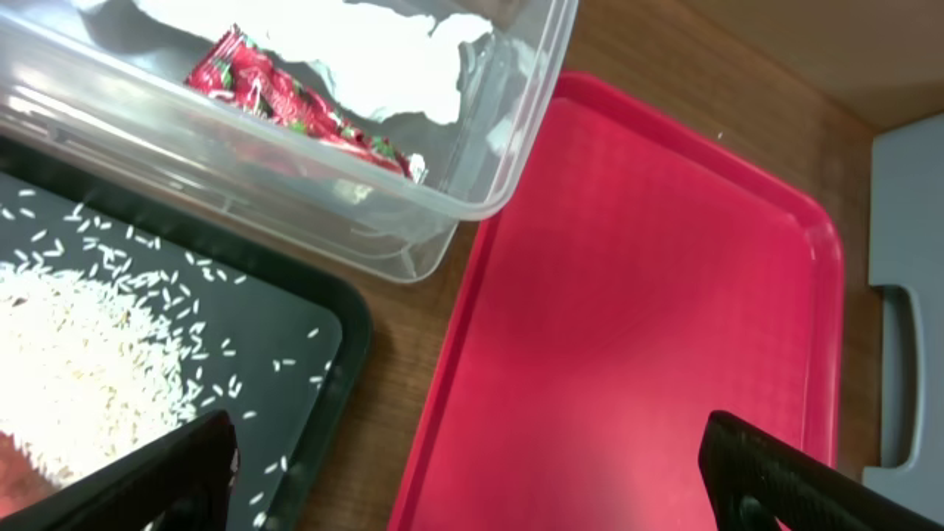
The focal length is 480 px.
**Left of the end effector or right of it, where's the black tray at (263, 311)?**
left

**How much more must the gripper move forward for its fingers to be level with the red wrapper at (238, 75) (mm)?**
198 mm

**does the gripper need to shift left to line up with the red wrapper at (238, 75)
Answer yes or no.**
yes

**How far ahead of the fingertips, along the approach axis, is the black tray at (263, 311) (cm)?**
14.1 cm

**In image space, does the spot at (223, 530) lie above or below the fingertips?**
below

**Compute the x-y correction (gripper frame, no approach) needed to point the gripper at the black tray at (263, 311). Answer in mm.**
109 mm to the left; 58 mm down

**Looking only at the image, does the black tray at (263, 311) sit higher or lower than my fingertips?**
higher

